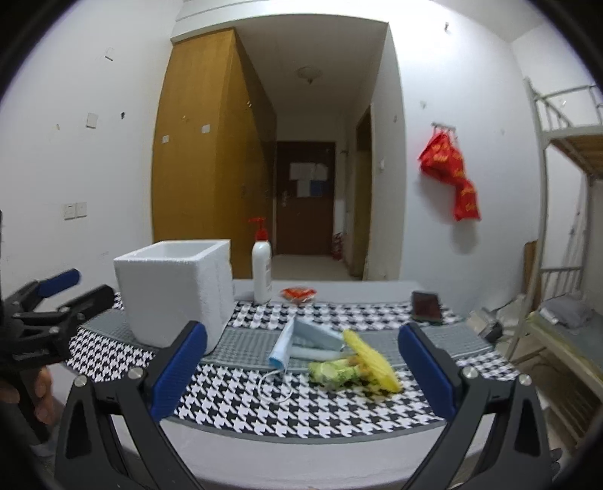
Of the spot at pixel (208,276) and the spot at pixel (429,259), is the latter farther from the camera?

yes

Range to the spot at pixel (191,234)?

1.56 meters

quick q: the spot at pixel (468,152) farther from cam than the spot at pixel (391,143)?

no

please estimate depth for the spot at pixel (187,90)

1.29 meters

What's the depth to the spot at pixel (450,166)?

1.15 meters

